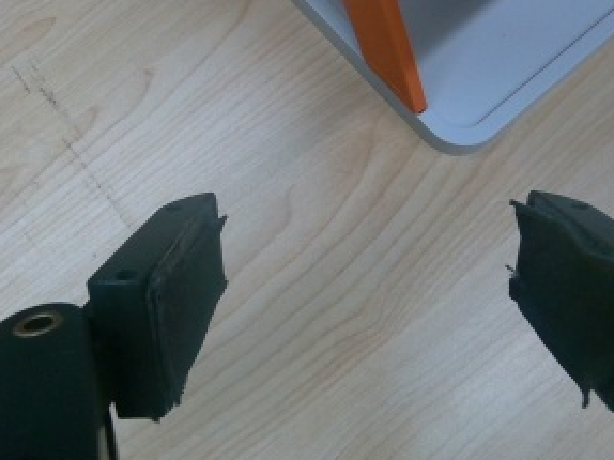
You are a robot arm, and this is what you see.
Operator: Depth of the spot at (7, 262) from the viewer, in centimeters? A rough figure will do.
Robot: 23 cm
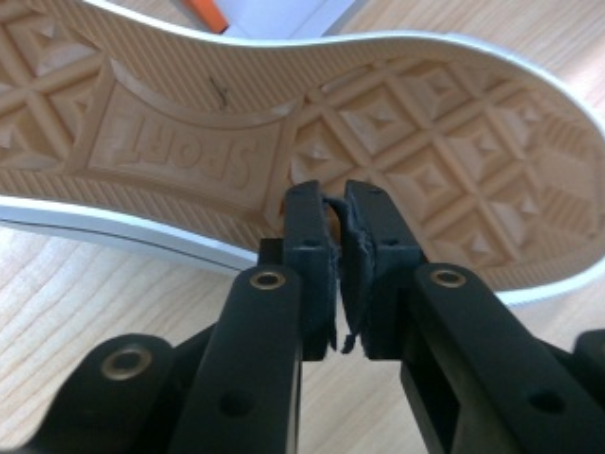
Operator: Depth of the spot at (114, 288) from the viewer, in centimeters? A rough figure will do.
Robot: 18 cm
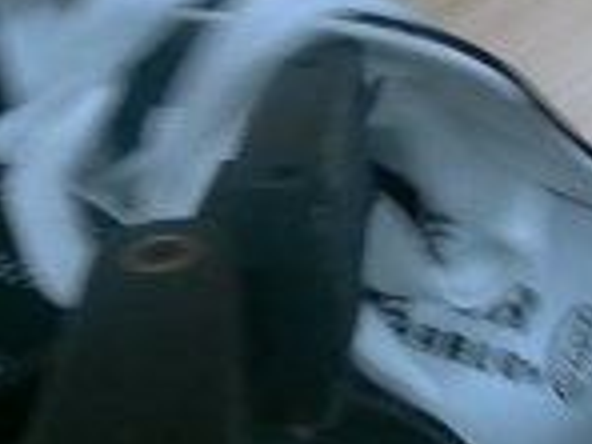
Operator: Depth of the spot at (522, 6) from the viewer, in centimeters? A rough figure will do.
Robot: 18 cm
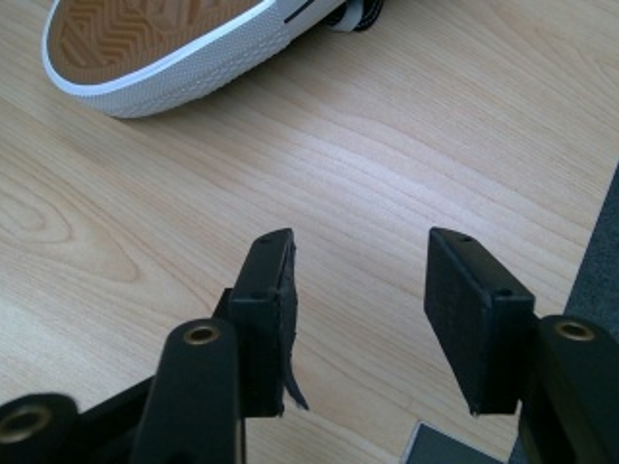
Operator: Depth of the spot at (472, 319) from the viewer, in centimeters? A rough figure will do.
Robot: 8 cm
